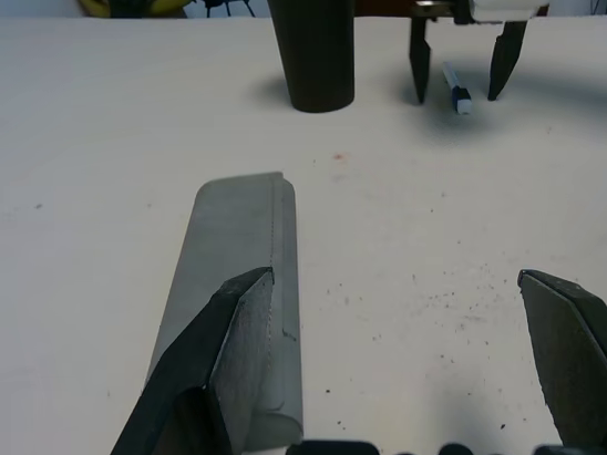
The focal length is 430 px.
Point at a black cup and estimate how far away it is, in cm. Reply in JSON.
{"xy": [311, 3], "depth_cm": 31.9}
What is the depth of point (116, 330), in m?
0.203
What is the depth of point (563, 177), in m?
0.279
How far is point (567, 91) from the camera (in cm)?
38.5
